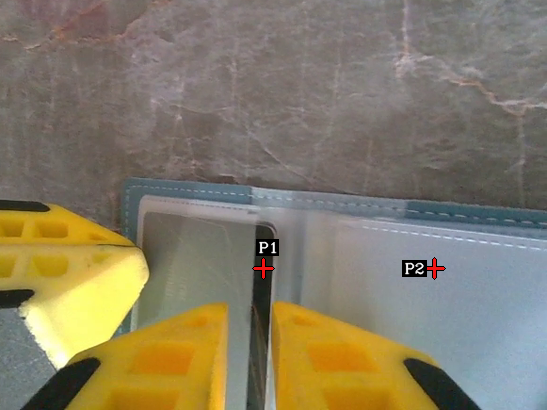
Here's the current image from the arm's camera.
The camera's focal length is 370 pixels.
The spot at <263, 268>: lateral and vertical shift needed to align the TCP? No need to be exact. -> 4 mm right, 0 mm up.
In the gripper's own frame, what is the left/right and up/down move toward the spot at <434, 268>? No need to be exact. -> 43 mm right, 16 mm up.
